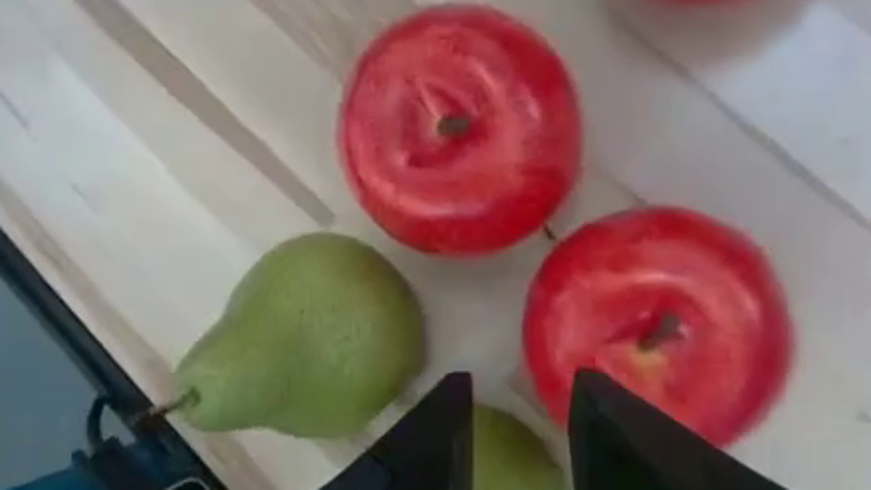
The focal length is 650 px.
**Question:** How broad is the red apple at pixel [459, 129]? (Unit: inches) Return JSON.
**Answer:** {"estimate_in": 2.9}

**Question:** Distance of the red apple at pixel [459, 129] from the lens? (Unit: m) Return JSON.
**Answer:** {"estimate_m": 0.188}

